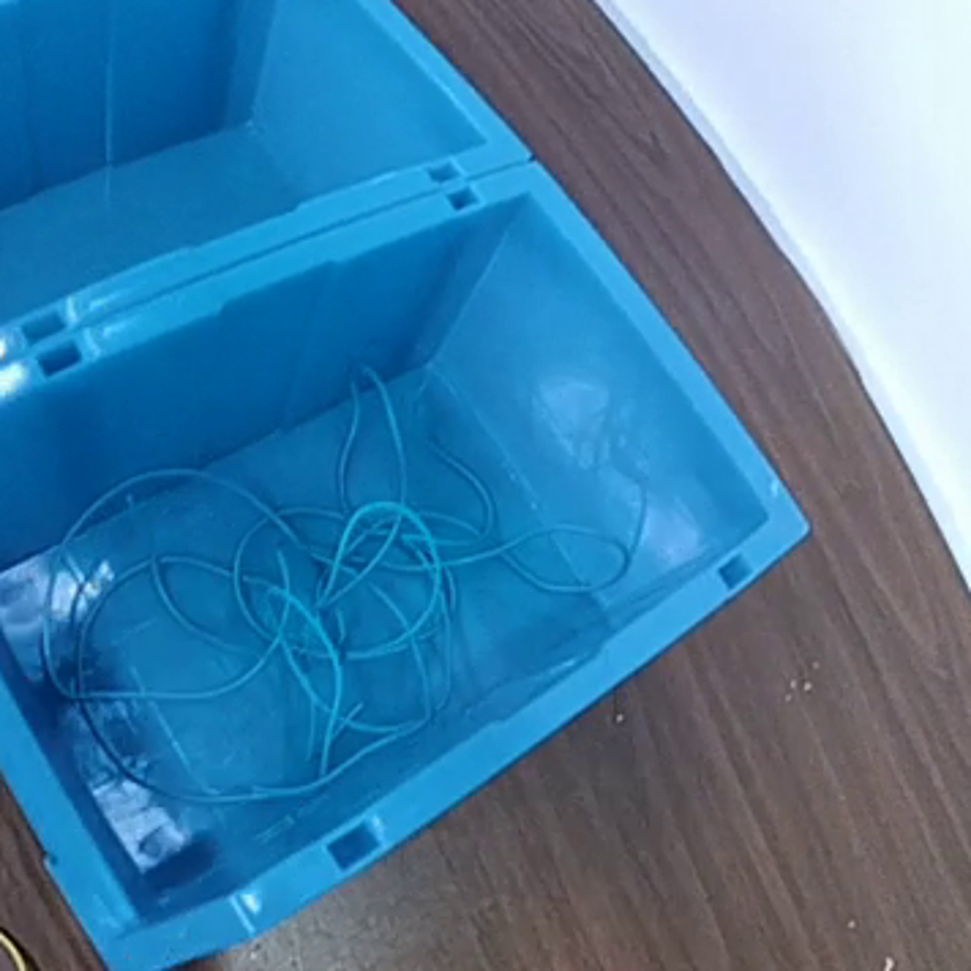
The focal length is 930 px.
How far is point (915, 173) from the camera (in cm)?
40.5
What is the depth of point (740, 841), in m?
0.345
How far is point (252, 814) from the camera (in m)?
0.306
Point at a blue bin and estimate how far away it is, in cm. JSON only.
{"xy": [481, 298], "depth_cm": 33.3}
